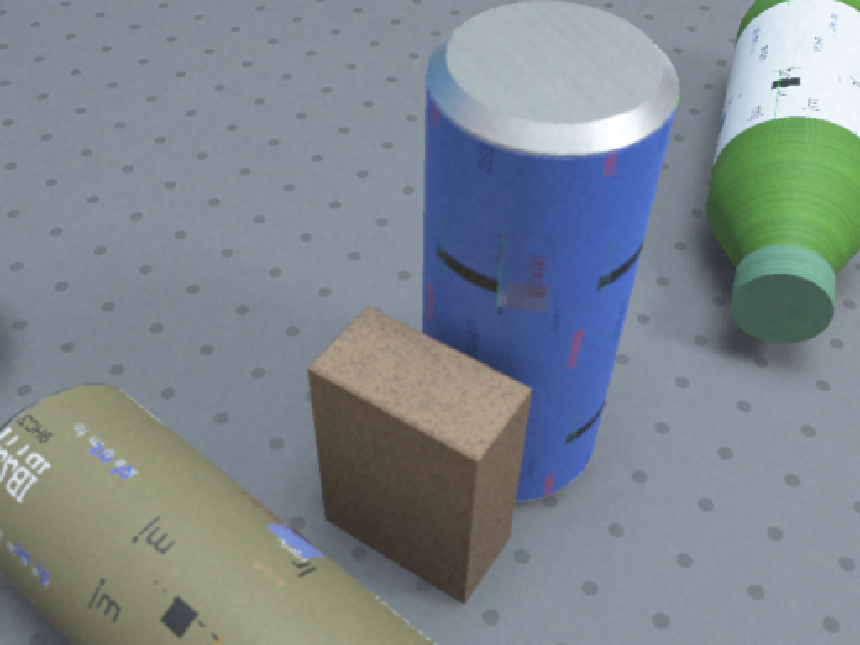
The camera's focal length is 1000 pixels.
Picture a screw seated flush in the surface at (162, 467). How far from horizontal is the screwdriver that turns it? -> 65 degrees
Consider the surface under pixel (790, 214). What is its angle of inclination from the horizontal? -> 28 degrees
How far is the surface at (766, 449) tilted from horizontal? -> 0 degrees
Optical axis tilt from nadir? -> 42 degrees
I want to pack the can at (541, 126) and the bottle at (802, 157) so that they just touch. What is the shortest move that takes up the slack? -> 50 mm
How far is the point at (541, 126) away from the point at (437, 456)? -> 78 mm
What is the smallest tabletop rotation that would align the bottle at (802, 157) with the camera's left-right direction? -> 73 degrees
